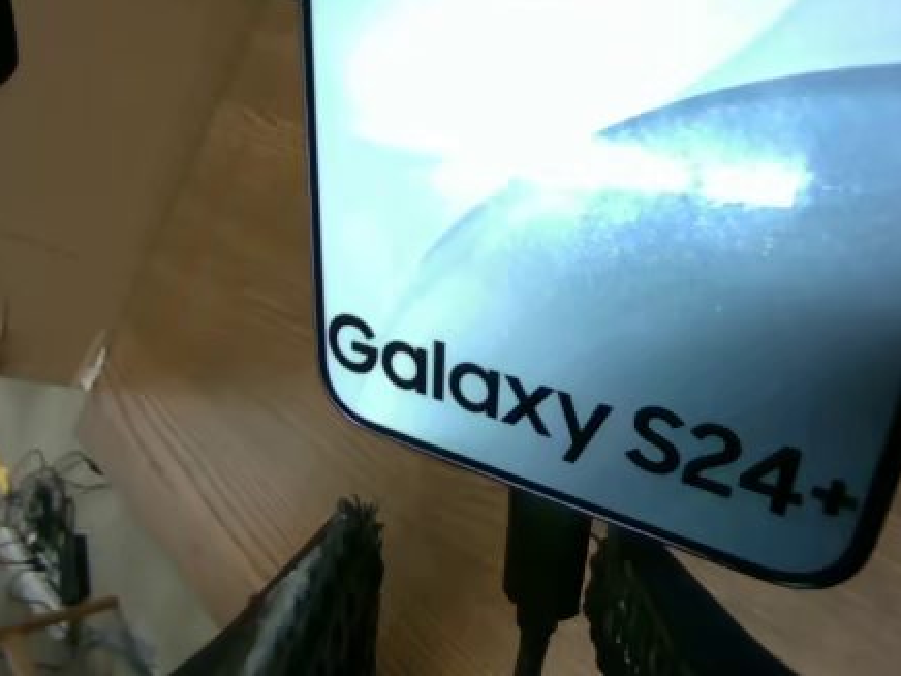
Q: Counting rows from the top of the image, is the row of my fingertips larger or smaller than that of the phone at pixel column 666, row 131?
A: The row number is larger for the fingertips.
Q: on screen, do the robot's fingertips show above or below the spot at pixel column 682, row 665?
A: In the image, the robot's fingertips are above the spot at pixel column 682, row 665.
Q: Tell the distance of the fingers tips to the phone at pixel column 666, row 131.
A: About 6.1 cm from the phone at pixel column 666, row 131.
